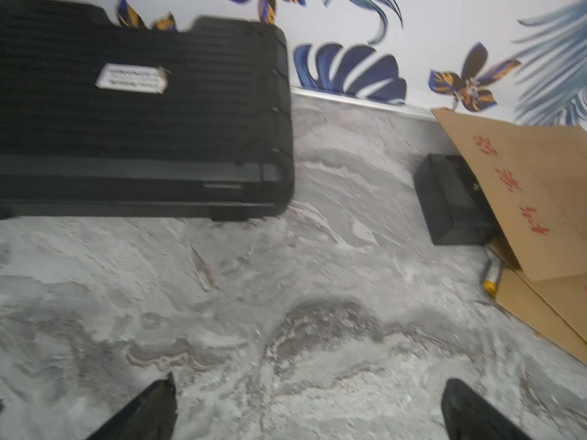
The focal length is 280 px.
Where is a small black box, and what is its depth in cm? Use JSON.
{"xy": [458, 215], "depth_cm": 32.0}
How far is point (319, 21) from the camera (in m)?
0.40
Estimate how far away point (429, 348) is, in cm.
28.2
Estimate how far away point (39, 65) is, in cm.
28.8
